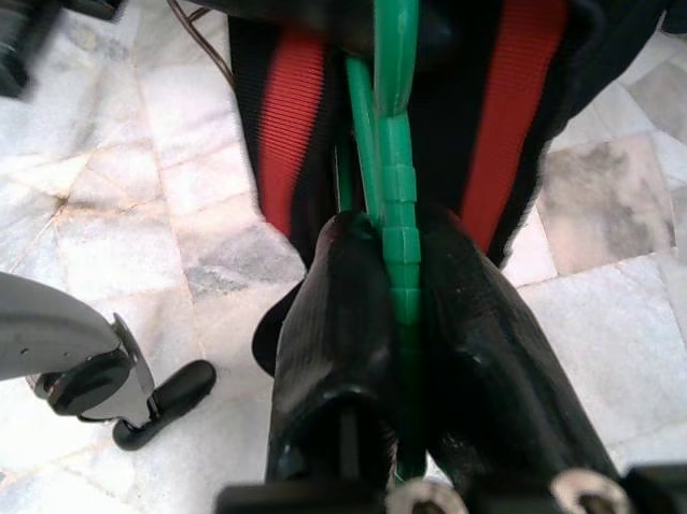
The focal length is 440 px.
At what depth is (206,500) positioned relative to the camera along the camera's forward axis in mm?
685

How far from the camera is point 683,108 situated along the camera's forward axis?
3.478 ft

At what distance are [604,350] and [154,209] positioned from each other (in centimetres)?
95.8

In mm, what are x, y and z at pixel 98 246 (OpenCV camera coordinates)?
(-506, -21, 895)

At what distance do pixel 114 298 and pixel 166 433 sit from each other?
0.940ft

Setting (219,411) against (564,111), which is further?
(219,411)

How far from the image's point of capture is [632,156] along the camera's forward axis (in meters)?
1.001

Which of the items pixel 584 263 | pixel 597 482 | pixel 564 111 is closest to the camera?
pixel 597 482

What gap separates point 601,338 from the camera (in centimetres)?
83.6

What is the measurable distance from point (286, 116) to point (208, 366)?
2.390ft

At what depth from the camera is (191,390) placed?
73.1 cm

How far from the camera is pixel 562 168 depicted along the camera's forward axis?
38.82 inches

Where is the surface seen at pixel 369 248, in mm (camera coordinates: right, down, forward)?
(4, -1, 68)

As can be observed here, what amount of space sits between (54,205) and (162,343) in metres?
0.423

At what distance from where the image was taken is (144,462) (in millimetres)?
704

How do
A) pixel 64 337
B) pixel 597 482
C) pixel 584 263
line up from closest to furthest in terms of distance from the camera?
1. pixel 597 482
2. pixel 64 337
3. pixel 584 263

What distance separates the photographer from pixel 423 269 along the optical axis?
65 millimetres

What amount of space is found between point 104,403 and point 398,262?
0.521m

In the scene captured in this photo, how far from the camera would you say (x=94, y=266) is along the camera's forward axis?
0.875m

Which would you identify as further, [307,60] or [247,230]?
[247,230]

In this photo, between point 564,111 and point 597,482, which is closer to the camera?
point 597,482

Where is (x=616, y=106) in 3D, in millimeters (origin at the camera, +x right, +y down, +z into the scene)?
(672, -370, 1059)

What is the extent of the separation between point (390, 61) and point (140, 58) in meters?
1.287
